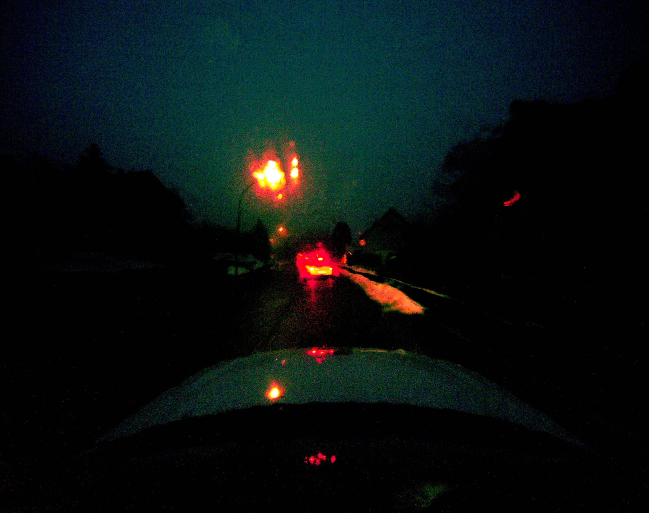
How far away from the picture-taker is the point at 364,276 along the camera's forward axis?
14.0 meters

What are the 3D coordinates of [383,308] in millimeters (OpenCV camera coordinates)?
(1597, 1541, 7134)

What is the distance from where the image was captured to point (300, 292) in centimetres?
1012

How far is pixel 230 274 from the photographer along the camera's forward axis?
706 inches

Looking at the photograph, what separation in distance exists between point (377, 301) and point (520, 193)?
9.84 metres

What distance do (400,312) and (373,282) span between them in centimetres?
478

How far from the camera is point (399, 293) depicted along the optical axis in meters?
7.43

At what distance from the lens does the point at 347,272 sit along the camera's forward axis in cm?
1939

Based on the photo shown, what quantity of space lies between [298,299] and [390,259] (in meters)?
8.20

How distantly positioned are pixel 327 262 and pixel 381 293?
26.3 ft

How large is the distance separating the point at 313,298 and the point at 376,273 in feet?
33.6

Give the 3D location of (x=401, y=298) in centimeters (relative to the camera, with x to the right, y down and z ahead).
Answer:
(212, 126, 710)

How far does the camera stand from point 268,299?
8570 millimetres

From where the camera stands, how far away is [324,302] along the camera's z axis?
8031mm

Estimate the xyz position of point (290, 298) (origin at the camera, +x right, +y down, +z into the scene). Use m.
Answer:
(-1.42, 1.57, 8.96)

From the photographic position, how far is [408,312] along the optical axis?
6500 mm

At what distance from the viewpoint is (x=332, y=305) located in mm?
7359
